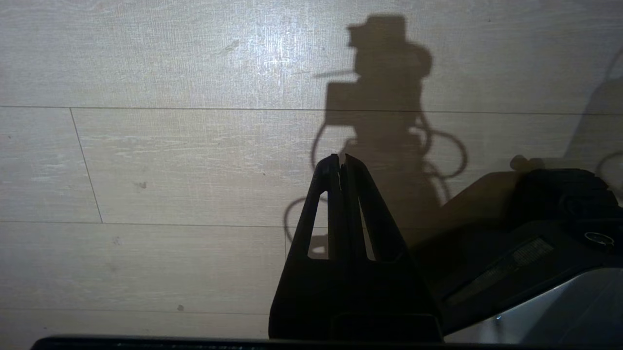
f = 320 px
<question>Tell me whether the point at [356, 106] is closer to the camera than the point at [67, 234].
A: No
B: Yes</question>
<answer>B: Yes</answer>
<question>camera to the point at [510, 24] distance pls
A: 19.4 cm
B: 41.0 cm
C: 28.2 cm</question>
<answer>B: 41.0 cm</answer>
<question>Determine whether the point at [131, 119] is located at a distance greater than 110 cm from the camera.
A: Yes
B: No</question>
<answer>B: No</answer>
